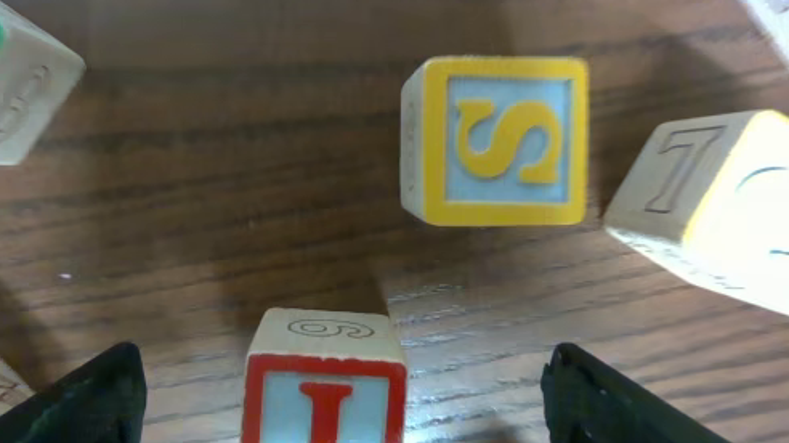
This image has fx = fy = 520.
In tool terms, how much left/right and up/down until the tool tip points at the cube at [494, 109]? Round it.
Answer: right by 3 cm and up by 4 cm
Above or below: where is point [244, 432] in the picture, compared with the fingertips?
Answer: below
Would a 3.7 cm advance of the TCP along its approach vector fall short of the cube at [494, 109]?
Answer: no
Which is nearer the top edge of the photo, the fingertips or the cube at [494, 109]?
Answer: the cube at [494, 109]
